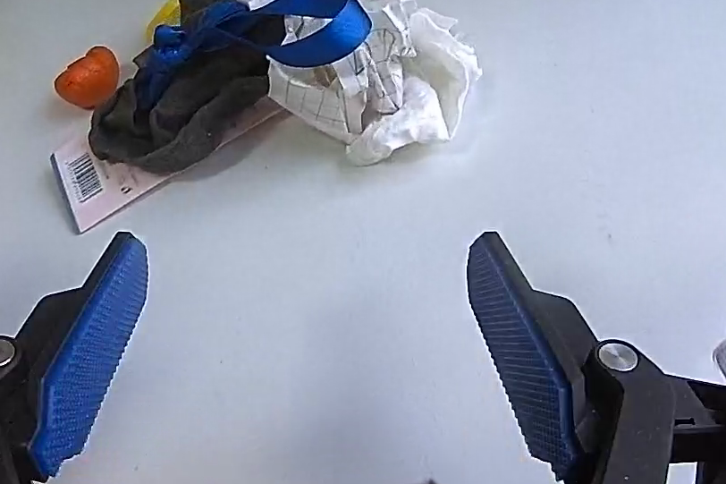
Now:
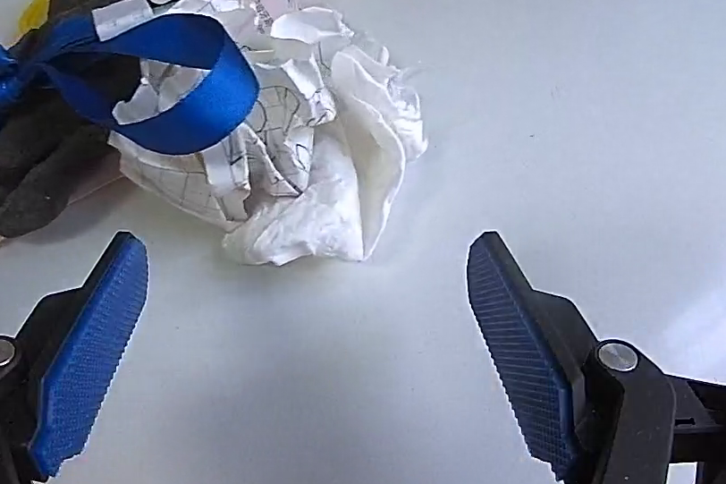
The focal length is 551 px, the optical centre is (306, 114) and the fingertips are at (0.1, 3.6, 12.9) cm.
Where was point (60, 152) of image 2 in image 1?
[219, 99]
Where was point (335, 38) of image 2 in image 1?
[411, 2]
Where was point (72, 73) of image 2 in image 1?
[235, 33]
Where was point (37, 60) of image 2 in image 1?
[203, 29]
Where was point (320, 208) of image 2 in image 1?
[414, 111]
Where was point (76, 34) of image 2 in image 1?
[229, 9]
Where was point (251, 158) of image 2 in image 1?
[368, 74]
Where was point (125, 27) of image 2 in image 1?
[269, 0]
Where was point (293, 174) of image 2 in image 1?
[393, 93]
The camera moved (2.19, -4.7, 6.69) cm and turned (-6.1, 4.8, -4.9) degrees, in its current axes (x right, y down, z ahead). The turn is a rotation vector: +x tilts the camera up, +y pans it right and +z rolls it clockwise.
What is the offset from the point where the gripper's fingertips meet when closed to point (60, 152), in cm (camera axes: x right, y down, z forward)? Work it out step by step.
In image 1: (219, 99)
Lens distortion: noticeable, but triangulation still works here
With the camera's turn undone = (219, 99) rotated by (6.1, -4.8, 4.9) degrees = (174, 30)
Disparity in y = 30 - 152 = -122 px
Pixels from centre = 30 - 114 = -84 px
Depth = (focal length · move down - pixels from centre · move ahead) / disparity = (551 · (-4.7) - (-84) · 6.69) / (-122) = (-2589.7 - (-561.96)) / (-122) = -2027.74 / (-122) = 16.6 cm
Right of the camera ≈ -8.0 cm
Down from the camera ≈ 1.2 cm
Offset = (right, down, depth) - fingertips = (-8.0, 1.2, 16.6) - (0.1, 3.6, 12.9) = (-8.1, -2.4, 3.7) cm
Would the fingertips close on that exact spot? no
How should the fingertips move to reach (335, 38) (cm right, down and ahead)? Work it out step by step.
In image 1: (411, 2)
Lens distortion: small
With the camera's turn undone = (411, 2) rotated by (6.1, -4.8, 4.9) degrees = (378, -51)
Disparity in y = -51 - 38 = -89 px
Pixels from centre = -51 - 114 = -165 px
Depth = (focal length · move down - pixels from centre · move ahead) / disparity = (551 · (-4.7) - (-165) · 6.69) / (-89) = (-2589.7 - (-1103.85)) / (-89) = -1485.85 / (-89) = 16.7 cm
Right of the camera = (x - centre x) · depth / focal length = (335 - 306) · 16.7 / 551 = 0.9 cm
Down from the camera = (y - centre y) · depth / focal length = (38 - 114) · 16.7 / 551 = -2.3 cm
Offset = (right, down, depth) - fingertips = (0.9, -2.3, 16.7) - (0.1, 3.6, 12.9) = (0.8, -5.9, 3.8) cm
Would the fingertips close on that exact spot? no
